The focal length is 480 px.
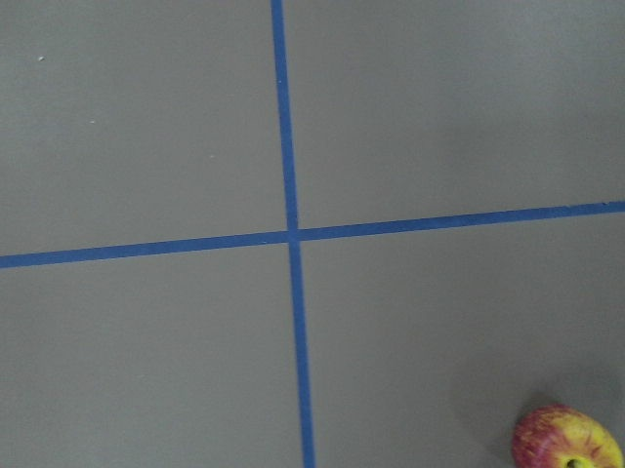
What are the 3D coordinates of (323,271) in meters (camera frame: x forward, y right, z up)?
(0.424, -0.027, -0.033)

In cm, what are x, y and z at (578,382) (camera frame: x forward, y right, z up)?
(42.8, 20.2, -13.4)

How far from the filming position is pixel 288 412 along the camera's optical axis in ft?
1.379

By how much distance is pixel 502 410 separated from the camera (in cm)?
42.6

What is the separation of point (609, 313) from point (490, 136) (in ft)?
0.633

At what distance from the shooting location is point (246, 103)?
0.428 meters

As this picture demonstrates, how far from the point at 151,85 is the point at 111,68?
0.039 m

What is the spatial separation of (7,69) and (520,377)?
0.539m

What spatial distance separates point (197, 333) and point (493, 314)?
0.263 metres

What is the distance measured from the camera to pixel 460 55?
0.434 metres

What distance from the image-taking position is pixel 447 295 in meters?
0.426

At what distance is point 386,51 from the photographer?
17.01 inches

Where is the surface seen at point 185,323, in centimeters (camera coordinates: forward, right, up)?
(42.0, -14.9, -7.9)

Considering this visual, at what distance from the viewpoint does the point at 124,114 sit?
42.6 cm

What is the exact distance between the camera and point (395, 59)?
43.2 cm

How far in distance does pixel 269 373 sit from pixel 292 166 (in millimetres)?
185

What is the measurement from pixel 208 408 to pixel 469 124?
1.126ft

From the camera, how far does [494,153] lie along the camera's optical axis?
0.431 meters
